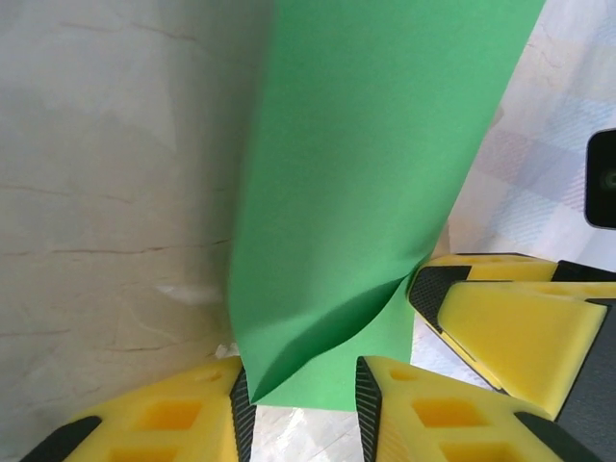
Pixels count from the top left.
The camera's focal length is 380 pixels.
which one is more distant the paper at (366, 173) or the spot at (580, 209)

The spot at (580, 209).

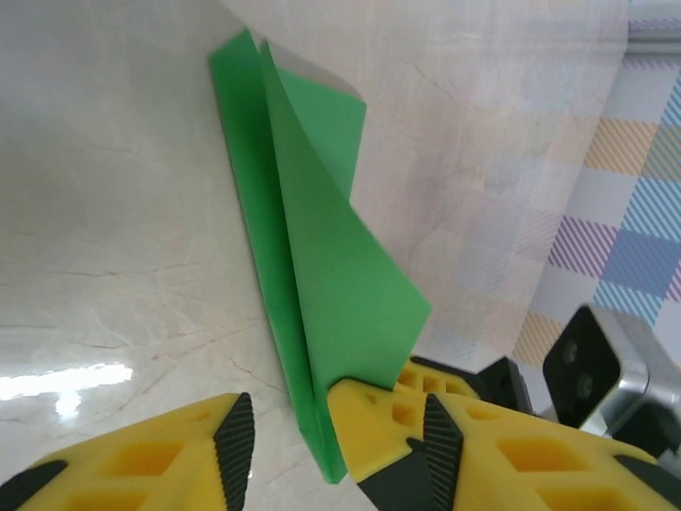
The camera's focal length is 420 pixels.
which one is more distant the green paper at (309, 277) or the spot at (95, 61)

The green paper at (309, 277).

